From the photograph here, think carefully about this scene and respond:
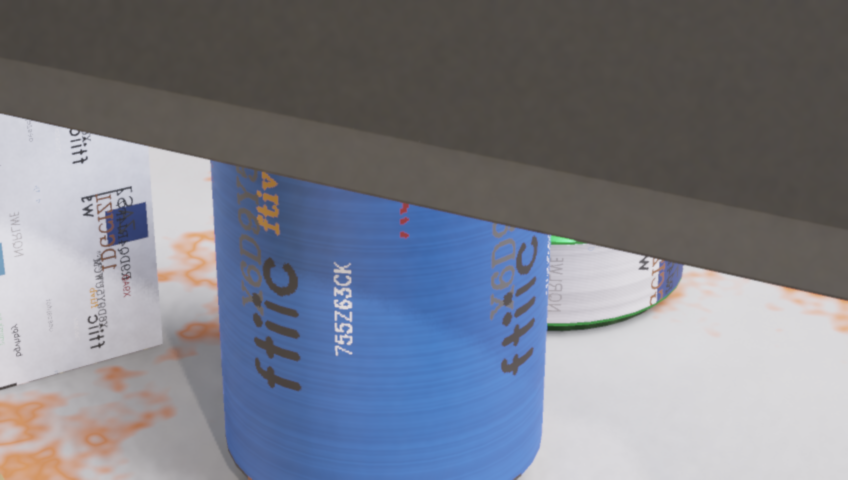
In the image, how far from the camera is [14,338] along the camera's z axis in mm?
445

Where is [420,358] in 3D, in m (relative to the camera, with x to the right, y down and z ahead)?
(-0.001, 0.027, 0.369)

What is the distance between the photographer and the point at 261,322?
37.6 centimetres

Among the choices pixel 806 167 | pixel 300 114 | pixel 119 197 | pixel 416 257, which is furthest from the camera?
pixel 119 197

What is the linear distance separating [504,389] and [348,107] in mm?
139

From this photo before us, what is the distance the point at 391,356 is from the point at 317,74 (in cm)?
11.8

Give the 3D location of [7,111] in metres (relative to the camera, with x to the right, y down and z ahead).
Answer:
(-0.075, -0.023, 0.298)

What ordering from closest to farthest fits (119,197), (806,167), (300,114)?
(806,167)
(300,114)
(119,197)

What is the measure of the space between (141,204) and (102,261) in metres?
0.02

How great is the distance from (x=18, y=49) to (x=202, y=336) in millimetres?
197

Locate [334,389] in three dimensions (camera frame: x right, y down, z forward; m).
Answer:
(-0.020, 0.034, 0.373)

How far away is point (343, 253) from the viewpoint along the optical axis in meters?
0.36

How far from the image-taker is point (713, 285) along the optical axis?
50.8 centimetres

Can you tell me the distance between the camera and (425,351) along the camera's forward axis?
36.9 centimetres

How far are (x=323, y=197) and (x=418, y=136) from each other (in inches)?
3.81

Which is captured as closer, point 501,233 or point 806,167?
point 806,167

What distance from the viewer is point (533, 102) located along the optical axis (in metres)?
0.25

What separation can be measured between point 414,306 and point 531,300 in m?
0.04

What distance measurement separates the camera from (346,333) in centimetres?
36.6

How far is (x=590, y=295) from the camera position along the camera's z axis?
473 mm

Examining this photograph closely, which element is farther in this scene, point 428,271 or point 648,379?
point 648,379

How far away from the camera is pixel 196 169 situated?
0.59 metres

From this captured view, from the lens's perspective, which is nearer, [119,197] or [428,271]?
[428,271]
